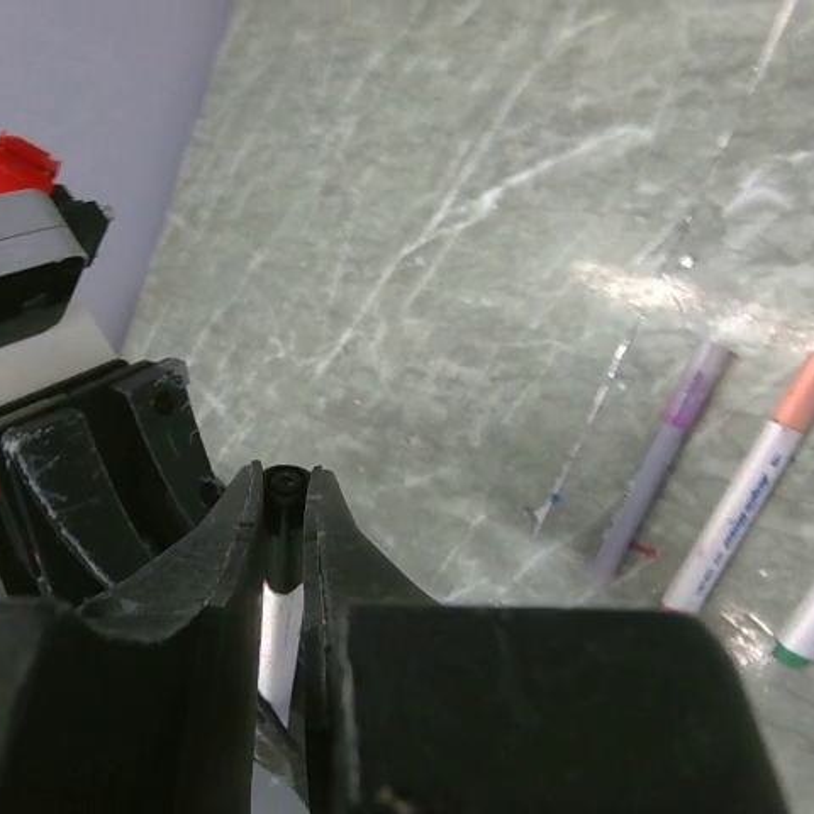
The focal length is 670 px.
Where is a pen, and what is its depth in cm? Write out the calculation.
Position in the image: (711, 356)
Edges: (594, 576), (718, 344)
Size in pixels = √((718 − 594)² + (576 − 344)²) = 263 px
Real size ≈ 11.7 cm
Distance from the camera = focal length × real size / size in pixels = 670 × 11.7 / 263 = 29.8 cm
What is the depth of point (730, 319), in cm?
28.3
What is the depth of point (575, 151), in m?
0.348
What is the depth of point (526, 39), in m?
0.380
